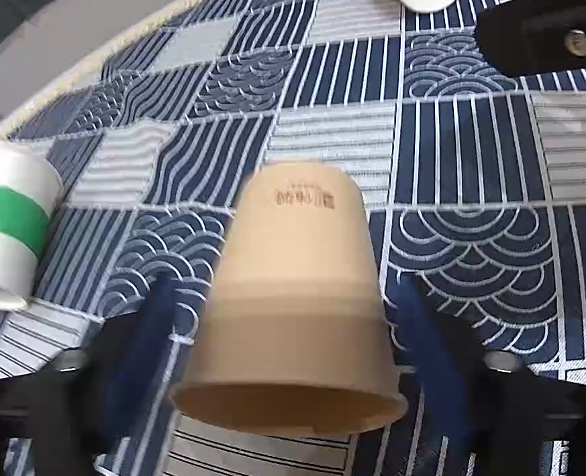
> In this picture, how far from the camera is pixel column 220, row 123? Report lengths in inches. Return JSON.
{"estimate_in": 10.2}
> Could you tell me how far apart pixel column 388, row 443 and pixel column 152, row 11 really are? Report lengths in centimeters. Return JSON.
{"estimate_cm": 107.3}
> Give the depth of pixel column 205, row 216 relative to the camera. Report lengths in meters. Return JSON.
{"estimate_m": 0.219}
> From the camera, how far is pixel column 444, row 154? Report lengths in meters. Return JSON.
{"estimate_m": 0.192}
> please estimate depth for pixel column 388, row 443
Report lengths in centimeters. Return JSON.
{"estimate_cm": 13.4}
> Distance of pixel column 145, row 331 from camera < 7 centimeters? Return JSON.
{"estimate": false}
